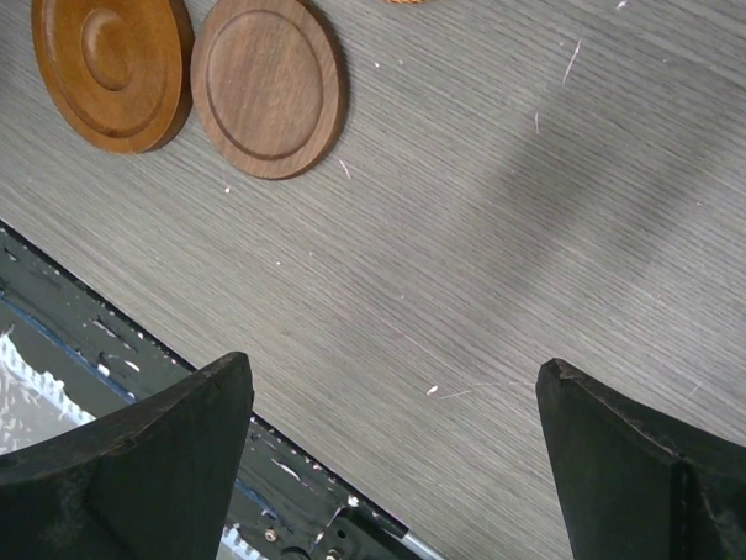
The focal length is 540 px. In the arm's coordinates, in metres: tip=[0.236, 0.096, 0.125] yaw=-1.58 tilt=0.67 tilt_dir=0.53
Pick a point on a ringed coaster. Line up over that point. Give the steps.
Ringed coaster: at (270, 79)
Going straight down, the gripper lands at: (490, 269)
Gap right in the picture ≈ -0.112 m
Gap up in the picture ≈ 0.087 m
Picture right, in the arm's axes = (cos(yaw), sin(yaw)) = (cos(-1.58), sin(-1.58)) = (-0.009, -1.000)
Picture up, in the arm's axes = (-sin(yaw), cos(yaw)) = (1.000, -0.009)
Move = gap right · picture right + gap up · picture up = -0.112 · (-0.009, -1.000) + 0.087 · (1.000, -0.009) = (0.088, 0.111) m
Goal = tip + move = (0.236, 0.096) + (0.088, 0.111) = (0.324, 0.207) m
Distance to move = √(0.088² + 0.111²) = 0.142 m
Already lined up (within 0.02 m)? 0.142 ≥ 0.02, so no
